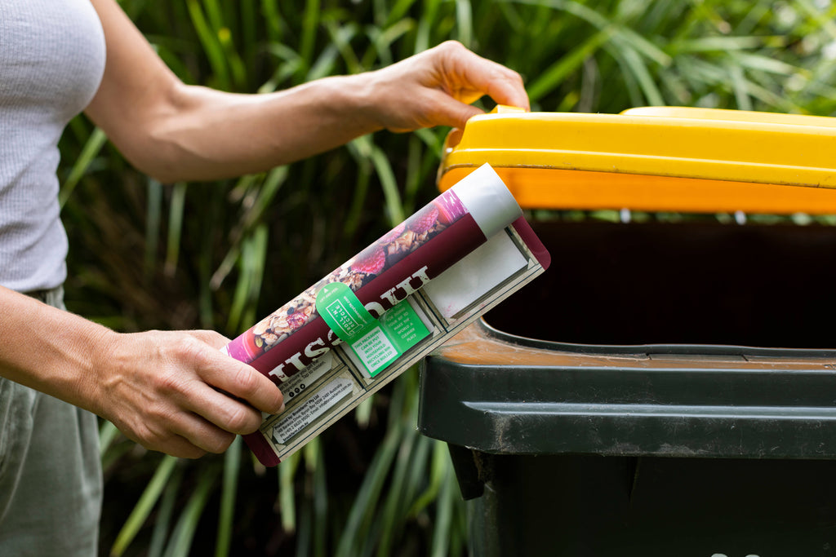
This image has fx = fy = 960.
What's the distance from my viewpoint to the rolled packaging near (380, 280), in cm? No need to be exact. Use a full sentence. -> The rolled packaging near (380, 280) sits 66 centimetres from the camera.
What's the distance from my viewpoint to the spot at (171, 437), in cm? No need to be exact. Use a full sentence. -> The spot at (171, 437) sits 67 centimetres from the camera.
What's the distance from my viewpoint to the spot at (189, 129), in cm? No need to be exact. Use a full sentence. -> The spot at (189, 129) sits 98 centimetres from the camera.
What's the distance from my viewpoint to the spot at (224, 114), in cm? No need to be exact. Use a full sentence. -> The spot at (224, 114) sits 97 centimetres from the camera.
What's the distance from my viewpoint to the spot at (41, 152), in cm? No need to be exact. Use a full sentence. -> The spot at (41, 152) sits 80 centimetres from the camera.
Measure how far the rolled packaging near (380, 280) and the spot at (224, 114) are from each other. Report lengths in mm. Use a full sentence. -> A string stretched from the rolled packaging near (380, 280) to the spot at (224, 114) would measure 395 millimetres.
